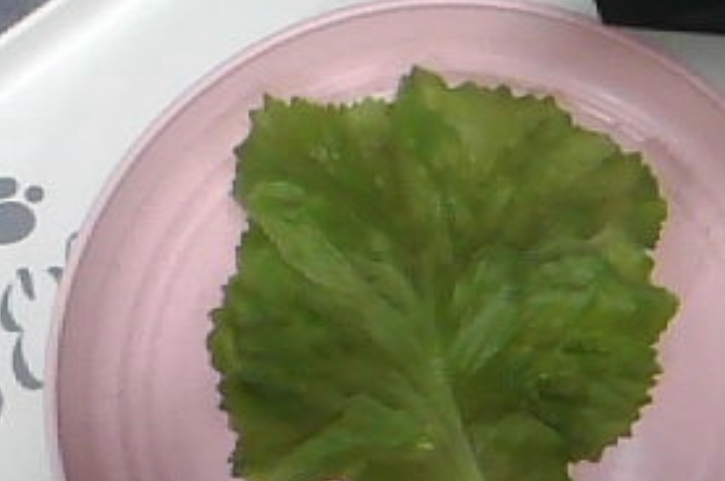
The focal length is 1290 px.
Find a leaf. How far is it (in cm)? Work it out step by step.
Location: (441, 320)
Endpoints: (221, 382), (629, 427)
Size in pixels = sqrt((629 - 221)**2 + (427 - 382)**2) = 410 px
Physical size ~ 10.5 cm
Distance = focal length * physical size / size in pixels = 1290 * 10.5 / 410 = 33.0 cm
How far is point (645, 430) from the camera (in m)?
0.337
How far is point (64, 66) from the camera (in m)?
0.365
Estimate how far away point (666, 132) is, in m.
0.358
